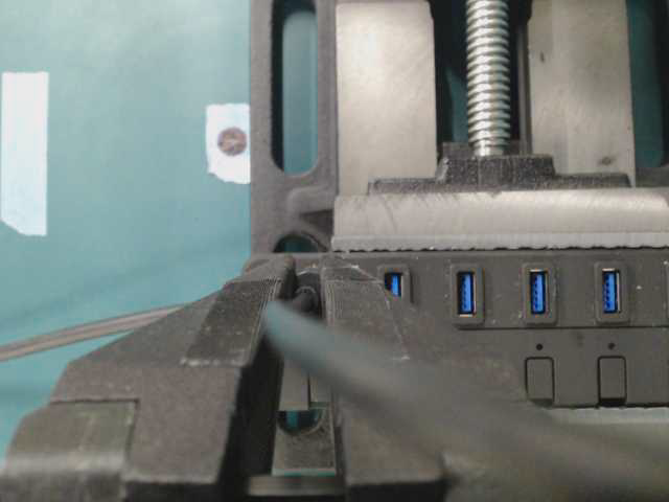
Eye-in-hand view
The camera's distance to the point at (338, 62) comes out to 226 mm.
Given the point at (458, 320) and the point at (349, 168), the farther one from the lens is the point at (349, 168).
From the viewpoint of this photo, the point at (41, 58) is 259 mm away.
